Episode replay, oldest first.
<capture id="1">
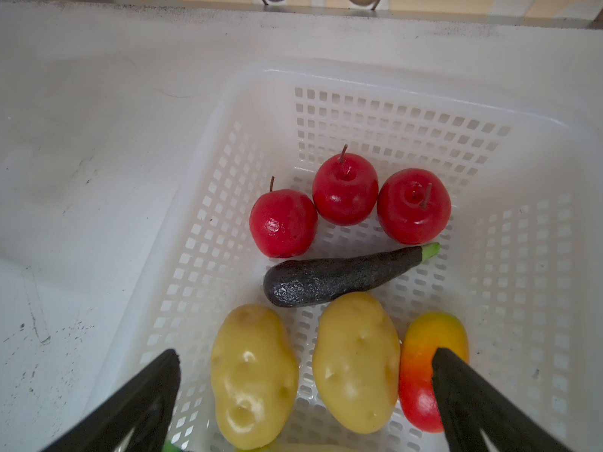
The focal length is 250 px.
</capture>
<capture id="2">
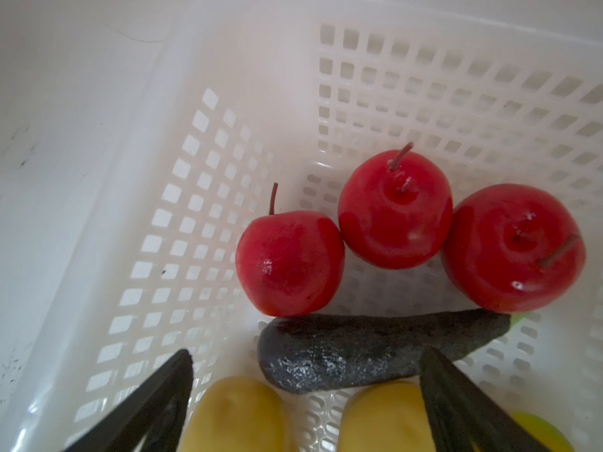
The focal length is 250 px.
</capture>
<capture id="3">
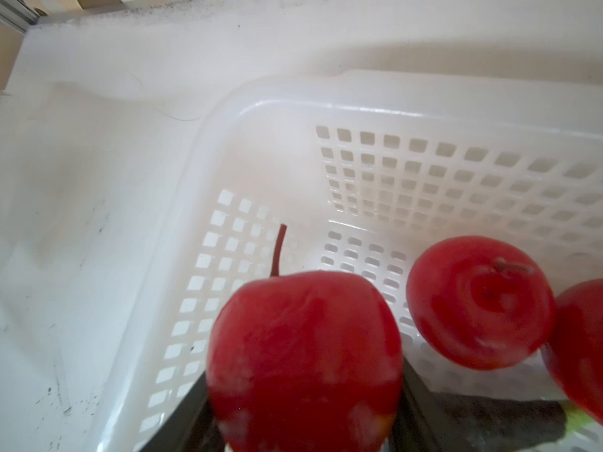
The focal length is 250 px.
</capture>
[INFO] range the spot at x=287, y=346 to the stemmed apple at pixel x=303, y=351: 4 millimetres
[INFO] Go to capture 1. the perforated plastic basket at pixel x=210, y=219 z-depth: 196 millimetres
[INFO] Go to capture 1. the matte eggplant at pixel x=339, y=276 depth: 216 millimetres
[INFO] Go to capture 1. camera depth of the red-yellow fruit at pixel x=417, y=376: 184 millimetres
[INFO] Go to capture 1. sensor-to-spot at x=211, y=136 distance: 188 millimetres
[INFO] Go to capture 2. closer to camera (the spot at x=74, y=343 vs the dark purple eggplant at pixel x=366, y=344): The spot at x=74, y=343
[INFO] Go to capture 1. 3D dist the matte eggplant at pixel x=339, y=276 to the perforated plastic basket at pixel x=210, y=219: 114 millimetres
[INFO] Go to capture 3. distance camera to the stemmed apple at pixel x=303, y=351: 63 millimetres
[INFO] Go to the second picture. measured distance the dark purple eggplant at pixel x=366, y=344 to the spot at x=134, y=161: 134 millimetres
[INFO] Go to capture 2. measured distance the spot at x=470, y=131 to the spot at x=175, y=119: 134 millimetres
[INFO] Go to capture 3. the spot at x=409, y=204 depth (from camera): 142 millimetres
